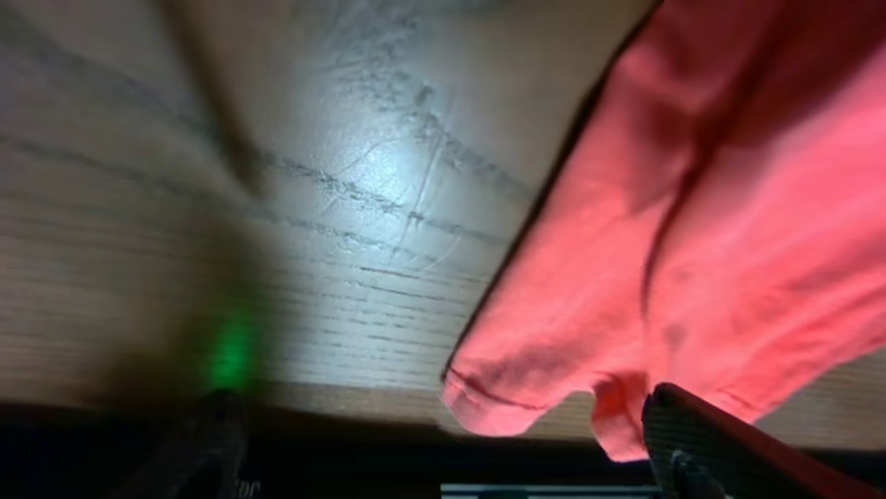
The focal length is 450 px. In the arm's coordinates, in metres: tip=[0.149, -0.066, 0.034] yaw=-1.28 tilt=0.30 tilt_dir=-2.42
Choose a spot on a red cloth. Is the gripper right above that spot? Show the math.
Red cloth: pixel (699, 283)
Where the gripper would land: (422, 253)
Error right in the image: about 0.088 m
Error up in the image: about -0.014 m
Image right, in the arm's axes = (cos(yaw), sin(yaw)) = (cos(-1.28), sin(-1.28)) = (0.287, -0.958)
Image up, in the arm's axes = (-sin(yaw), cos(yaw)) = (0.958, 0.287)
Move = error right * image right + error up * image up = 0.088 * (0.287, -0.958) + (-0.014) * (0.958, 0.287) = (0.012, -0.088) m
New position = tip + move = (0.149, -0.066) + (0.012, -0.088) = (0.161, -0.154) m
Distance to move = sqrt(0.012^2 + (-0.088)^2) = 0.089 m
Lined up (within 0.02 m)? 0.089 >= 0.02, so no
